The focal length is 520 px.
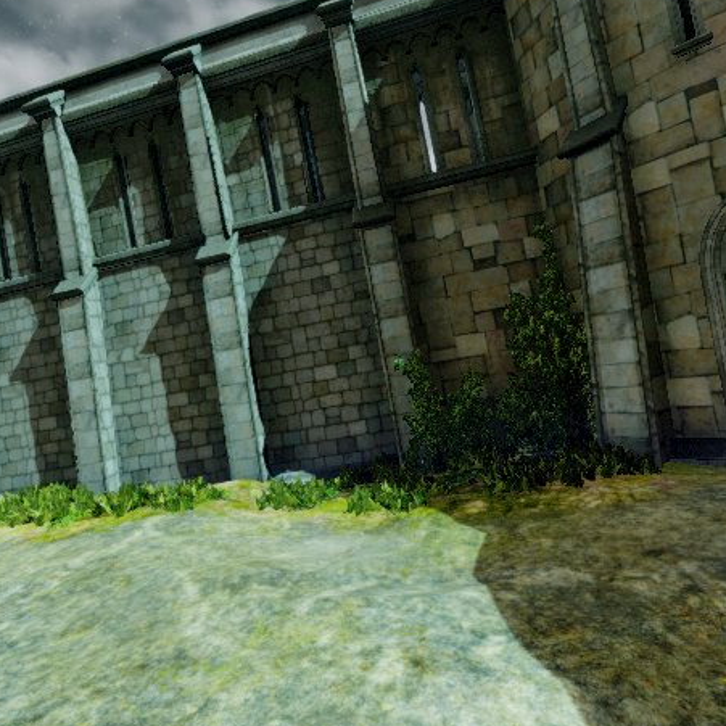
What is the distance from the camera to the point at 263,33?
11.2 metres

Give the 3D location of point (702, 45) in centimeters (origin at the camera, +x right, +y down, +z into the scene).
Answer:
(508, -477, 758)

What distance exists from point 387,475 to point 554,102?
303 inches

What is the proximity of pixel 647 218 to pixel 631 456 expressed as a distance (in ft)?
12.6

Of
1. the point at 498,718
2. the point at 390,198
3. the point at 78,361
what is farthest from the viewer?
the point at 78,361

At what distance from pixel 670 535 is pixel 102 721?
539 cm

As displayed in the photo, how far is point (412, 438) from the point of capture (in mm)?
9888

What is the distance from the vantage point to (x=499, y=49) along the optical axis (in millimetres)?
10409

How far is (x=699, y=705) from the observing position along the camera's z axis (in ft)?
10.2

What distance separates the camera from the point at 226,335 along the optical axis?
11.0 metres

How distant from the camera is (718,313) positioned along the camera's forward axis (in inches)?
307

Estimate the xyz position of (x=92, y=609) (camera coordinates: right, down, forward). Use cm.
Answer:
(-274, 247, 529)

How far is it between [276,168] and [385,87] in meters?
2.96

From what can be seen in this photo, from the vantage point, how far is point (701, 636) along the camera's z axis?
3855mm

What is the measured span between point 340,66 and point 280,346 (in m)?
6.11

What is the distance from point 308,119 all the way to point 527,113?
4.66m

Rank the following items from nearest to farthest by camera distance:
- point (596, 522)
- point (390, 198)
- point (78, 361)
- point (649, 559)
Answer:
point (649, 559) < point (596, 522) < point (390, 198) < point (78, 361)

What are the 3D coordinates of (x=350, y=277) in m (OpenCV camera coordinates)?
(-0.29, -1.88, 11.04)

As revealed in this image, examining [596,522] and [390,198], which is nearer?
[596,522]

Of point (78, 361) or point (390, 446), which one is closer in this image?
point (390, 446)

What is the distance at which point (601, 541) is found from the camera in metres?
5.72

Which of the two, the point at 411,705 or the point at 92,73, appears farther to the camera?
the point at 92,73

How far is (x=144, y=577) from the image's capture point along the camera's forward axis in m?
5.92
